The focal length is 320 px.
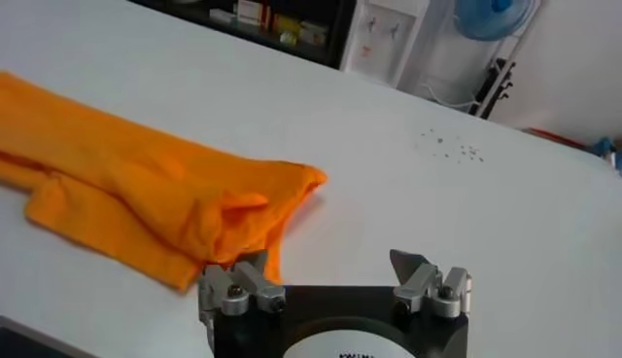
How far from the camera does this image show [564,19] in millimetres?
1531

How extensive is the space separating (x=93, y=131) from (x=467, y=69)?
1.874 metres

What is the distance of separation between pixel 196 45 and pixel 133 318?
53.0 centimetres

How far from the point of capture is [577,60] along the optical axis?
1.618m

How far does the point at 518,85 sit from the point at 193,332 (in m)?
2.059

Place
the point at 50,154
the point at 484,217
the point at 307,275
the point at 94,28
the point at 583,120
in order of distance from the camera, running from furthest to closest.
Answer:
the point at 583,120 > the point at 94,28 > the point at 484,217 > the point at 50,154 > the point at 307,275

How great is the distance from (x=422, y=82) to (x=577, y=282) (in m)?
1.688

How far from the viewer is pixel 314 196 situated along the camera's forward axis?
36.4cm

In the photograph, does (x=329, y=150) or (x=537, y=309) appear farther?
(x=329, y=150)

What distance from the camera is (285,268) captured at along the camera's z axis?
0.938 feet

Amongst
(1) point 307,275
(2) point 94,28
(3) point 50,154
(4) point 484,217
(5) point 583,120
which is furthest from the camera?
(5) point 583,120

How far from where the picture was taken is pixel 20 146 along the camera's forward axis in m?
0.320

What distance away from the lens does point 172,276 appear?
10.09 inches

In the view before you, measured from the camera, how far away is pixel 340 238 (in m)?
0.324

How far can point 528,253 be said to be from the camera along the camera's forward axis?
1.200 feet

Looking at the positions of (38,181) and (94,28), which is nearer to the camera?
(38,181)

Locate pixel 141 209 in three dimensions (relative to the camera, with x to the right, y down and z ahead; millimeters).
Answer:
(-159, 27, 290)

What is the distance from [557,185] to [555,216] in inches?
3.62

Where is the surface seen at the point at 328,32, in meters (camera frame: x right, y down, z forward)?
(0.079, -0.828, 1.781)

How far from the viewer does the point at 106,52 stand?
1.684 feet

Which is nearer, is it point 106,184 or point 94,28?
point 106,184

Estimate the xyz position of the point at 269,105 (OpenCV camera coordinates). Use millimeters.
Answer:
(-70, -116, 495)

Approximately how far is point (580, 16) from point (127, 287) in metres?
2.080
